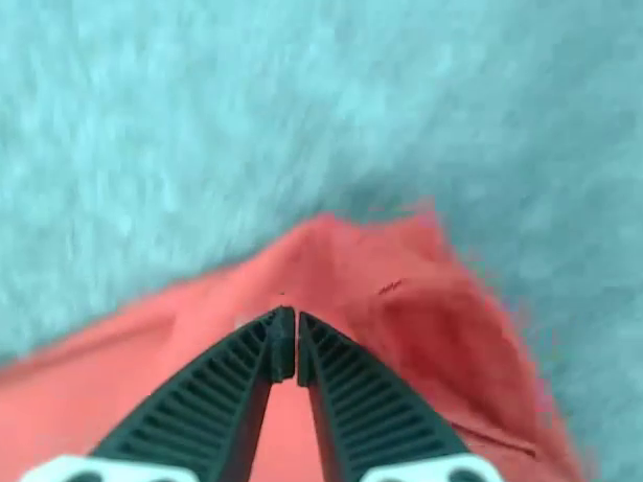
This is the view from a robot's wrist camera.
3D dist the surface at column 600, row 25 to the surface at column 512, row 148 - 1.8 inches
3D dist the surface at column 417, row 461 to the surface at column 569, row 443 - 4.7 inches
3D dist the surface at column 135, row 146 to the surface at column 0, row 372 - 3.5 inches
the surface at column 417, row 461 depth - 3.2 inches
